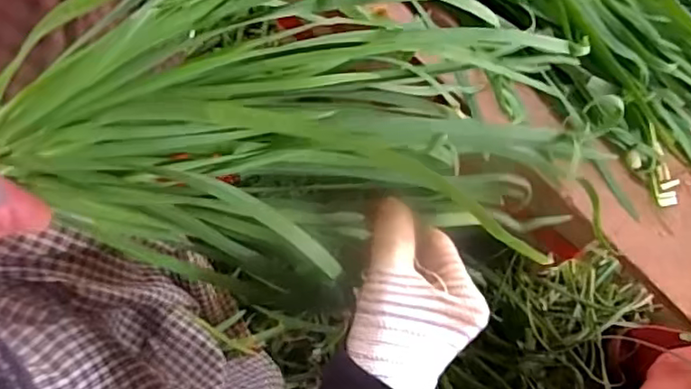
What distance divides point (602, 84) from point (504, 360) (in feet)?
1.138

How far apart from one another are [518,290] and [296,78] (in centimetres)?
49.4

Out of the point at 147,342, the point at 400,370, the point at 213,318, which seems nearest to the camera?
the point at 400,370

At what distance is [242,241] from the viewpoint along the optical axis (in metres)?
0.367

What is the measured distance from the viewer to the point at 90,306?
0.425m

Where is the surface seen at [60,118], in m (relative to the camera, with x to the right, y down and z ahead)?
(-0.145, -0.038, 0.327)

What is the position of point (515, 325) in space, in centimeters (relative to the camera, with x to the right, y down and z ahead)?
(20.8, 16.0, 72.0)

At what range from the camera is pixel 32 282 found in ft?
1.335

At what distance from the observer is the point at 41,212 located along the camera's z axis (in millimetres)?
343

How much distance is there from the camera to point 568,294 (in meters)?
0.769

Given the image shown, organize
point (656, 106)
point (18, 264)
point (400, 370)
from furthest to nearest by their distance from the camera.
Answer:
point (656, 106)
point (18, 264)
point (400, 370)

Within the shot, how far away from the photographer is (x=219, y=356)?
1.640ft

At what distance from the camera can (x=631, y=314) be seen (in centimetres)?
77.8

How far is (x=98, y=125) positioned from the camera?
0.331 meters

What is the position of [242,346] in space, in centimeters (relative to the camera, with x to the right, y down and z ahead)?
(-10.4, 15.6, 62.4)

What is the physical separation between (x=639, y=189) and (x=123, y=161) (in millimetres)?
353

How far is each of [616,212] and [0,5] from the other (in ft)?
1.429

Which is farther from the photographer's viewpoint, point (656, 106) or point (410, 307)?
point (656, 106)

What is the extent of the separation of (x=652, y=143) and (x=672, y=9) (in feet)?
0.347

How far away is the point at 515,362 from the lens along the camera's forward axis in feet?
2.188

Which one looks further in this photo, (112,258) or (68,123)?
(112,258)

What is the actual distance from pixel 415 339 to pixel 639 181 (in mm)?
238

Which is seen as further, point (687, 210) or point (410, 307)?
point (687, 210)
